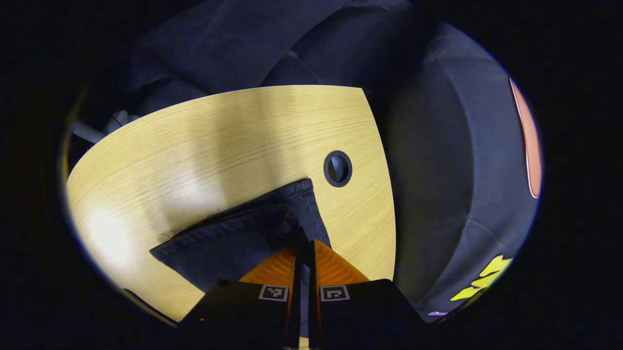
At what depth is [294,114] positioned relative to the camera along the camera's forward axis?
0.181 metres

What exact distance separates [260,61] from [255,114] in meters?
0.377

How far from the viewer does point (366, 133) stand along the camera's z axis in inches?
10.41

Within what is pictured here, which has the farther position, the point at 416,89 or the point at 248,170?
the point at 416,89

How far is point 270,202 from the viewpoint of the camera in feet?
0.515

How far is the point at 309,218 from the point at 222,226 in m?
0.099

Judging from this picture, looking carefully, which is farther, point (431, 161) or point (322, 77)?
point (322, 77)

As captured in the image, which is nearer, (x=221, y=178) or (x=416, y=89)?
(x=221, y=178)

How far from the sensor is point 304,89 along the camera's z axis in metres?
0.192

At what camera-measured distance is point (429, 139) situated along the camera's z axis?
0.719 feet

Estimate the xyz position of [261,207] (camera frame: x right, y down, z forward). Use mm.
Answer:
(-49, 36, 147)

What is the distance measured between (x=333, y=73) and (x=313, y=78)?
0.285ft

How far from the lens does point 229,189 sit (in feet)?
0.451

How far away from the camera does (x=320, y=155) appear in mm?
202

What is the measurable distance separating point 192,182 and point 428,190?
361 millimetres

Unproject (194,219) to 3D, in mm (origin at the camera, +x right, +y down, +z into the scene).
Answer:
(-108, 46, 115)

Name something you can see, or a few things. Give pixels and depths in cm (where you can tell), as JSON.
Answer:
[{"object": "wooden table", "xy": [190, 144], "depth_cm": 11.5}, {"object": "black cloth wall", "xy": [441, 144], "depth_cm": 20.3}, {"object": "white cable", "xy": [88, 132]}]

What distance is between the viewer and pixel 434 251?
0.846ft
